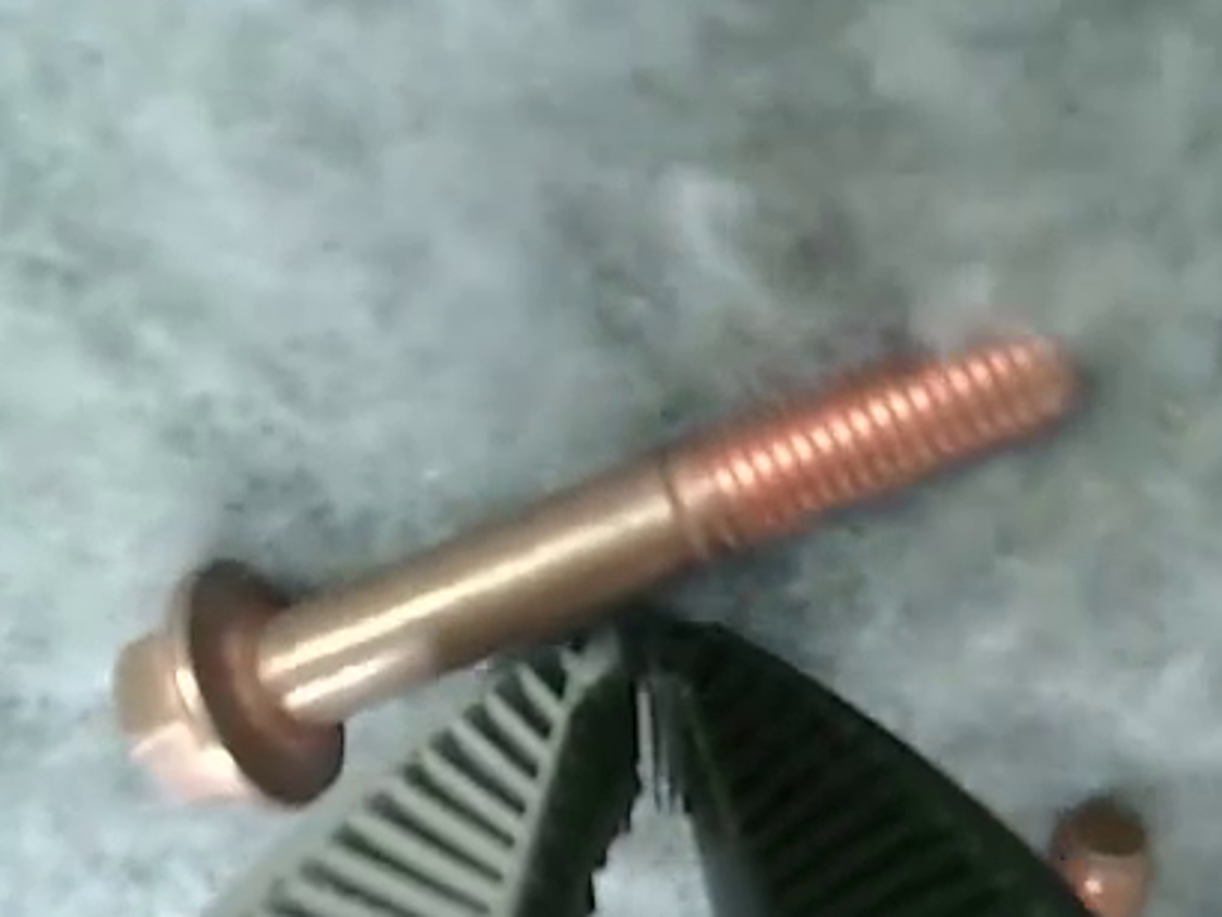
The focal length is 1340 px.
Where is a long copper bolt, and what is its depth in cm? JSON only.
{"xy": [240, 688], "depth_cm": 12.0}
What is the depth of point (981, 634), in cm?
12.6
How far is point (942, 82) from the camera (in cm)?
10.0
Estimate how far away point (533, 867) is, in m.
0.094
